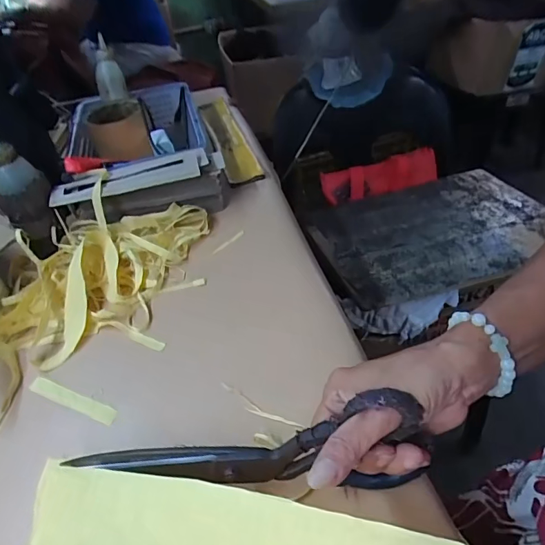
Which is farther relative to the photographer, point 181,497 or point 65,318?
point 65,318

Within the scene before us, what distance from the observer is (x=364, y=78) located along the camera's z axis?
0.869m

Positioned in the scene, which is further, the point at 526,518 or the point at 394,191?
the point at 394,191

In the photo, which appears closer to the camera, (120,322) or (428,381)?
(428,381)

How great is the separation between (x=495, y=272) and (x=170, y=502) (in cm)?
53.0

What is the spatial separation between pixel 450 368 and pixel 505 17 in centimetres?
161.0

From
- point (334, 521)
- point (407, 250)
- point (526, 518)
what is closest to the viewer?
point (334, 521)

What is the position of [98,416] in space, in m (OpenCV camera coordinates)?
(-0.137, 0.114, 0.341)

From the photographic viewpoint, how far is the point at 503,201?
2.437ft

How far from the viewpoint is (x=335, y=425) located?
250 millimetres

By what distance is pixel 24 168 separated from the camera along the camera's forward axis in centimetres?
43.5

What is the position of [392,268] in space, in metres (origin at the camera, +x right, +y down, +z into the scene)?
(0.177, -0.006, 0.634)

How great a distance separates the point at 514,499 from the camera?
1.126 feet

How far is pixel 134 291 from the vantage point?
42.7 cm

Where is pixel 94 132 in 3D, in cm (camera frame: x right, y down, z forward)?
(-24.0, -18.8, 58.2)

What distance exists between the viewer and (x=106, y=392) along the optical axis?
1.162ft

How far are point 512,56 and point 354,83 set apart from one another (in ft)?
3.375

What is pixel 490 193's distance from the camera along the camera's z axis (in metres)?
0.775

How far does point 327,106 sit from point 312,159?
72.9cm

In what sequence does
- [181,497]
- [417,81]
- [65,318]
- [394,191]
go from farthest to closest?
[417,81], [394,191], [65,318], [181,497]

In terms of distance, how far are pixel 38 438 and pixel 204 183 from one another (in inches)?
11.52

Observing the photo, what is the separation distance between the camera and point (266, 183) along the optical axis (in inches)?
21.57

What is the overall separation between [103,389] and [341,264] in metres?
0.402
